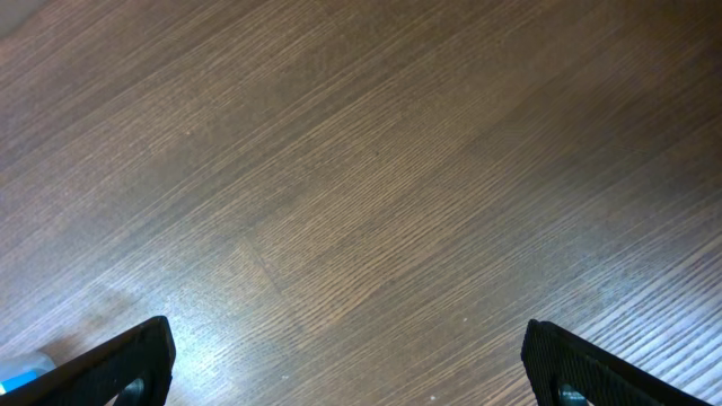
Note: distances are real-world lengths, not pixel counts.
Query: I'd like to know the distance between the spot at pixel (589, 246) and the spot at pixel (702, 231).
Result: about 86mm
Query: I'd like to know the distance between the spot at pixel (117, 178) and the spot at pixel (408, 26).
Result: about 287mm
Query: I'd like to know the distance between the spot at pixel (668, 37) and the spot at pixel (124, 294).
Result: about 503mm
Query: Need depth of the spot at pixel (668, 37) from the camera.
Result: about 297mm
